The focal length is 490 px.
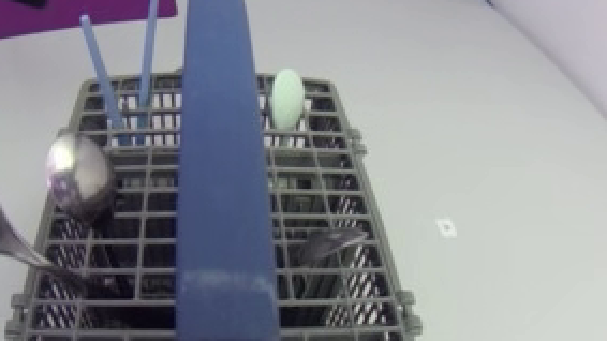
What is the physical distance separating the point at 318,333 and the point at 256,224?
0.101 m

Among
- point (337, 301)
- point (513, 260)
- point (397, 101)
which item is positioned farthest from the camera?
point (397, 101)

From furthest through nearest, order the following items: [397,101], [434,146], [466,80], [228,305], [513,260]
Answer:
[466,80] → [397,101] → [434,146] → [513,260] → [228,305]

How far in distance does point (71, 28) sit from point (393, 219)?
0.451 m

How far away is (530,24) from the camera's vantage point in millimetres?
746

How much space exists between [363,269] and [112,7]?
55.2 cm

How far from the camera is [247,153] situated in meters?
0.090

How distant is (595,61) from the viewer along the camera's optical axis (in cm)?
62.3

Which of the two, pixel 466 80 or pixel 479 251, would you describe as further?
pixel 466 80

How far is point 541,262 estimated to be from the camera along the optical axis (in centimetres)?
38.0

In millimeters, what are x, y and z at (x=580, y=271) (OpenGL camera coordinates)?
(252, -81, -381)

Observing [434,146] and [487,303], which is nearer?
[487,303]

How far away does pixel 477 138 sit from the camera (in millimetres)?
493

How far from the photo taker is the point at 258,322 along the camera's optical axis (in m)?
0.071

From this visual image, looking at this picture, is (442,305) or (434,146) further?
(434,146)

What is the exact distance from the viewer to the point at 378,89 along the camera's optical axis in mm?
528

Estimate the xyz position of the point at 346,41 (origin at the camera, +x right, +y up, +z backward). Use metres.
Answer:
(0.056, 0.162, -0.598)

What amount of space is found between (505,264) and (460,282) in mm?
52

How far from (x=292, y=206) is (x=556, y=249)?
11.64 inches

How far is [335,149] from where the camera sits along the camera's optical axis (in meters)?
0.249

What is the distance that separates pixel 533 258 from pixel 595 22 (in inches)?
17.47

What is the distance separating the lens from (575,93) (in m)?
0.633

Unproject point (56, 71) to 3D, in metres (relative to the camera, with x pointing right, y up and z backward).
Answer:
(-0.263, 0.114, -0.475)
